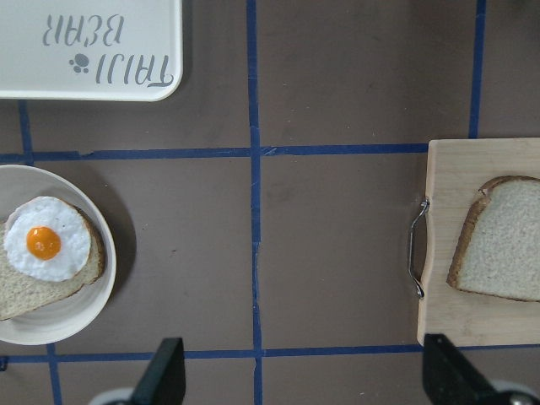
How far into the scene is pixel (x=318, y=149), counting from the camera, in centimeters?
42.7 centimeters.

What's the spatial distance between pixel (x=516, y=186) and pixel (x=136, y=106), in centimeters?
41.1 centimeters.

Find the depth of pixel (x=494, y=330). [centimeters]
45.4 centimeters.

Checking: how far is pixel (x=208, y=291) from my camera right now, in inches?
17.9 inches.

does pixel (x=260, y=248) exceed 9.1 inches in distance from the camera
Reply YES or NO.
YES.

